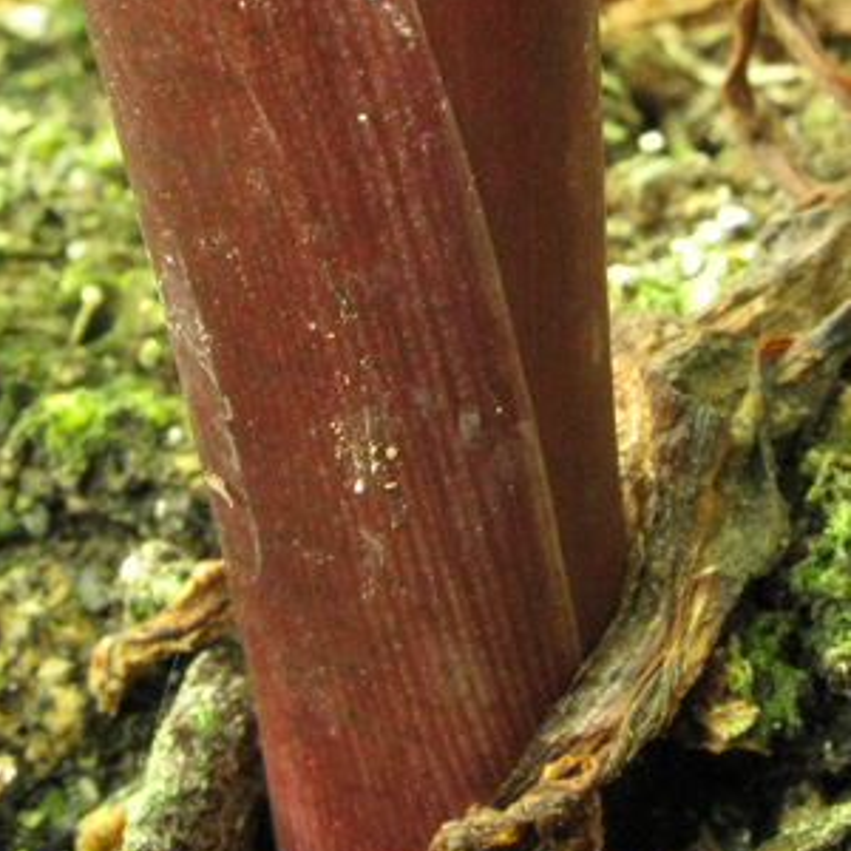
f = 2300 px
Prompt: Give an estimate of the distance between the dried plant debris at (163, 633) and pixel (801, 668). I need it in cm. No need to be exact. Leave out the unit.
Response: 5

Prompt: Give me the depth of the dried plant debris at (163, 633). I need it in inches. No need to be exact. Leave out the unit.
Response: 7

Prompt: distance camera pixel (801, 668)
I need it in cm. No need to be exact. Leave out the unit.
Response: 18

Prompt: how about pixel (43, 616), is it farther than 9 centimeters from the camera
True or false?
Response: true

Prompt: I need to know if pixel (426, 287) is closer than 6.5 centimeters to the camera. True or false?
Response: false

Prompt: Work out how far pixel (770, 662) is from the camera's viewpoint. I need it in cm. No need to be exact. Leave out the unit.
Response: 18

